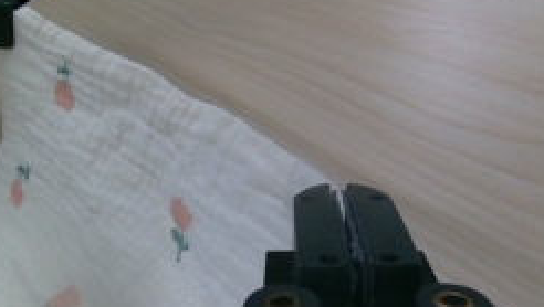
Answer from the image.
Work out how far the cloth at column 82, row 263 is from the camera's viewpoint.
23.5cm
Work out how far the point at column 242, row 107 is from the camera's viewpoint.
28.4cm
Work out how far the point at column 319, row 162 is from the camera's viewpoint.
23.3cm
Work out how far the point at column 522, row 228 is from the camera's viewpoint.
17.5cm
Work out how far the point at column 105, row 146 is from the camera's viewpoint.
25.6cm
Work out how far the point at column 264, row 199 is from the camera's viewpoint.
17.9cm
